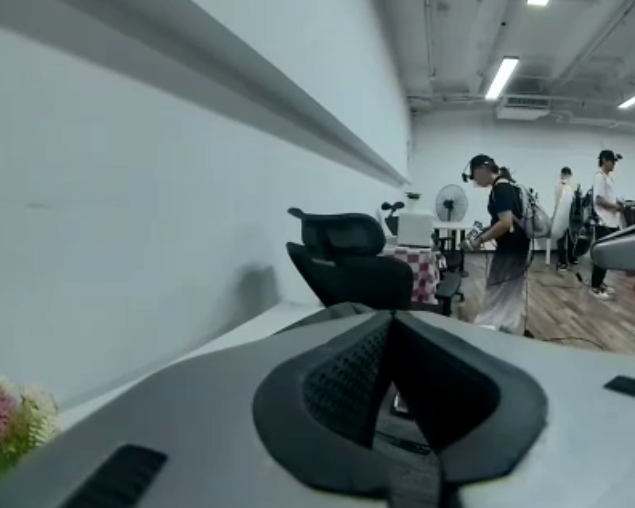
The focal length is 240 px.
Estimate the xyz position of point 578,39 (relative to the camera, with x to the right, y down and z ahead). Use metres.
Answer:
(3.287, -2.710, 1.116)

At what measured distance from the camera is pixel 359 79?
1.302 meters

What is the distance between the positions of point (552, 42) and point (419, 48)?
200.9 cm

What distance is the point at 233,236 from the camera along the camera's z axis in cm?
83.3

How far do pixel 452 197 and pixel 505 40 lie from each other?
2.789 meters

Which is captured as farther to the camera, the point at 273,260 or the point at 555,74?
the point at 555,74

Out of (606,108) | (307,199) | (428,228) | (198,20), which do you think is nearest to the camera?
(198,20)

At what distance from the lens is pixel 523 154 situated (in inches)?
125.50

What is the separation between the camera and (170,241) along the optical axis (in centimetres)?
63.1

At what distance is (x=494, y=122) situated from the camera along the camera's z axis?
3340mm

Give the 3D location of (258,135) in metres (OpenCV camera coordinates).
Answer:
(-0.240, -0.433, 0.863)

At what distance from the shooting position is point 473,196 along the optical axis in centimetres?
379.0

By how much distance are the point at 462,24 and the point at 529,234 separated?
8.839 feet

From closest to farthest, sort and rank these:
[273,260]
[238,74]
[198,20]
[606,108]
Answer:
1. [198,20]
2. [238,74]
3. [273,260]
4. [606,108]

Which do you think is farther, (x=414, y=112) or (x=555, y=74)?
(x=414, y=112)

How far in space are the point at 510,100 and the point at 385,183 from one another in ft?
9.703

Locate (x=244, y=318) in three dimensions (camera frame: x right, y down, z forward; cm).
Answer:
(-26.5, 23.3, 91.8)

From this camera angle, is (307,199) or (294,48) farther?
(307,199)

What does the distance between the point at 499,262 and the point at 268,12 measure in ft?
6.017

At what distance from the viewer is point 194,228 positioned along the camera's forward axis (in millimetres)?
694

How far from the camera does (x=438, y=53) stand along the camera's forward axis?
2.332 metres

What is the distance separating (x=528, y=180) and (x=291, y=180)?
15.209ft

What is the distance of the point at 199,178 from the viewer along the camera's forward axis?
0.680m
